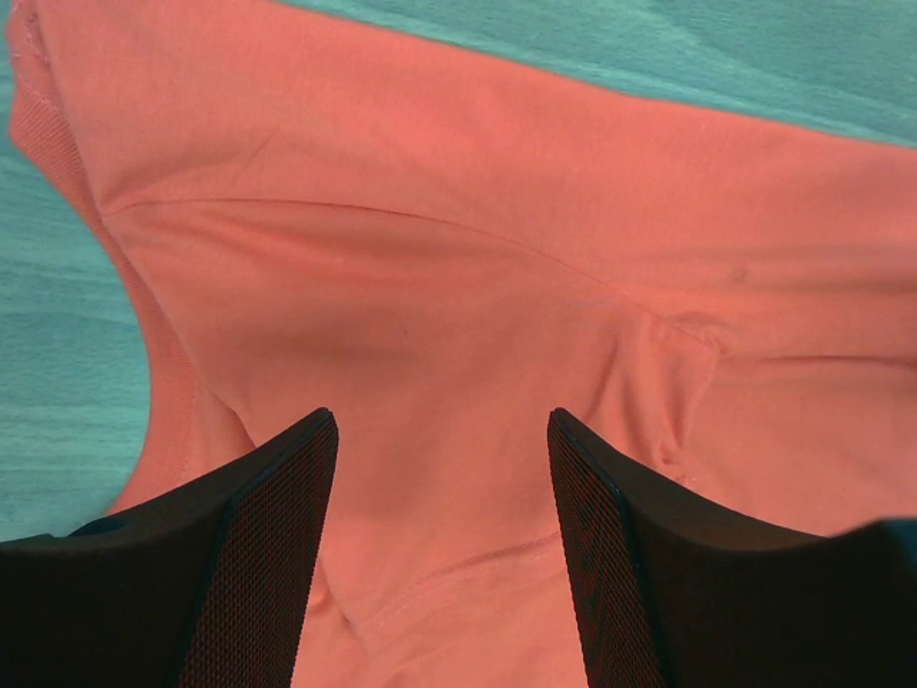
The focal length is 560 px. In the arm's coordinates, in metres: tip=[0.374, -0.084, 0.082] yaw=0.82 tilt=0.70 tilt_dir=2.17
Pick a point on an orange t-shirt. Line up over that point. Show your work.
Orange t-shirt: pixel (434, 242)
Where the gripper would land: (414, 356)
Offset right in the picture: about 0.008 m
Offset up in the picture: about 0.043 m
Picture right, in the arm's axes = (cos(yaw), sin(yaw)) = (cos(0.82), sin(0.82)) = (0.682, 0.731)
Picture up, in the arm's axes = (-sin(yaw), cos(yaw)) = (-0.731, 0.682)
Move = offset right * picture right + offset up * picture up = 0.008 * (0.682, 0.731) + 0.043 * (-0.731, 0.682) = (-0.026, 0.035) m
Target = tip + move = (0.374, -0.084) + (-0.026, 0.035) = (0.348, -0.049) m
Length of the move = sqrt((-0.026)^2 + 0.035^2) = 0.044 m
Lined up before moving (within 0.02 m)? 0.044 >= 0.02, so no
